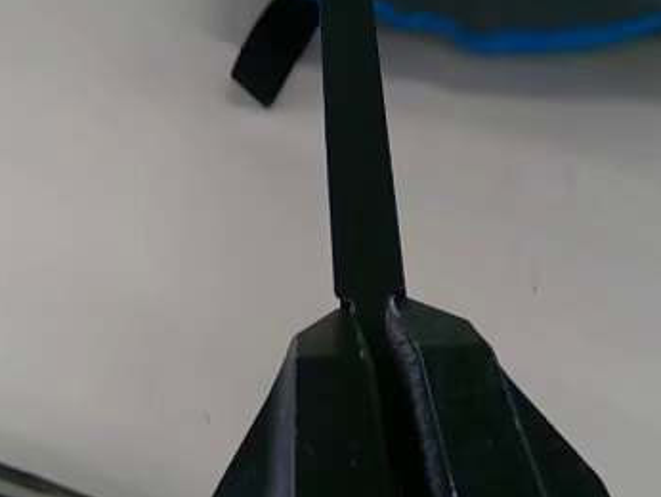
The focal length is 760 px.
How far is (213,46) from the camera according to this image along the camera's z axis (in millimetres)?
214

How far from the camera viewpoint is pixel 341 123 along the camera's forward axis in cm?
11.0

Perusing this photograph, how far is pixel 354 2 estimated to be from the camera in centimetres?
12.1

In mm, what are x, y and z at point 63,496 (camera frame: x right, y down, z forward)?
(-51, 47, 142)

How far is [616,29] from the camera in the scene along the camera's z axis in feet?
0.647

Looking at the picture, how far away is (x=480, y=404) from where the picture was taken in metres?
0.070

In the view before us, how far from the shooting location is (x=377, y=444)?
64 mm

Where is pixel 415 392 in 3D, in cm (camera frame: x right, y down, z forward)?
(0.8, 1.4, 7.3)

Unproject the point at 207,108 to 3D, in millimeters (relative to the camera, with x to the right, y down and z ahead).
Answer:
(-33, -37, 200)

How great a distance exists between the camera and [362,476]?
61mm

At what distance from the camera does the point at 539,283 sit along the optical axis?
170 mm

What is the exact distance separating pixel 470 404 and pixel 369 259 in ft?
0.113

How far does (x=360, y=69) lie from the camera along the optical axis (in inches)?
4.51

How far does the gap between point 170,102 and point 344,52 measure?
0.097 m
